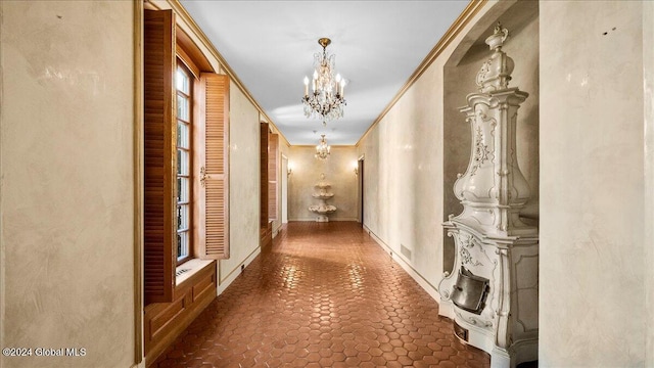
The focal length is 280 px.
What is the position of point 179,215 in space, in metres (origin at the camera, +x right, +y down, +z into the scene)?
(-1.65, 0.35, 3.09)

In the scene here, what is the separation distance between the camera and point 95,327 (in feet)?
5.19

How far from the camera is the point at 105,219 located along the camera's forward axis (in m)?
1.67

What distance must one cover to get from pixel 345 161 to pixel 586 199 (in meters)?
10.3

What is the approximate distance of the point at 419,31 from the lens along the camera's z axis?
117 inches

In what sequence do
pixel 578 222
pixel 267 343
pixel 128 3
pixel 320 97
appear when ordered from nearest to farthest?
pixel 578 222, pixel 128 3, pixel 267 343, pixel 320 97

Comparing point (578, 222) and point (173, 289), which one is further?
point (173, 289)

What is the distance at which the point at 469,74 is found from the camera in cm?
334

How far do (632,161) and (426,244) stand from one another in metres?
2.71

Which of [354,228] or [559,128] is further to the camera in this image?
[354,228]

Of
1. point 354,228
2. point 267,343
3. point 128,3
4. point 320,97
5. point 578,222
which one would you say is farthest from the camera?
point 354,228

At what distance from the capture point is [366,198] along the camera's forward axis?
29.5 feet

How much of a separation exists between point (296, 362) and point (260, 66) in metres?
3.56

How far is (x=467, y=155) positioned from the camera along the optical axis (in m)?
3.26

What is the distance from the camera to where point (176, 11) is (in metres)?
2.51

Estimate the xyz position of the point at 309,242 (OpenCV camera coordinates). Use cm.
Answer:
(-45, 148, 695)

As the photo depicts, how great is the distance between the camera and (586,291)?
55.4 inches

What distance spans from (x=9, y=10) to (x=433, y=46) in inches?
138

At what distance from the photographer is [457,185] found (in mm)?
2572

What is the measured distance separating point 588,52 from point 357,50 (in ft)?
7.91

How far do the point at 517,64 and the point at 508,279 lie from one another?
2.22m

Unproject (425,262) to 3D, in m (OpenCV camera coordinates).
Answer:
(1.34, 1.07, 3.77)

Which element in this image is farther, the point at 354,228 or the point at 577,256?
the point at 354,228
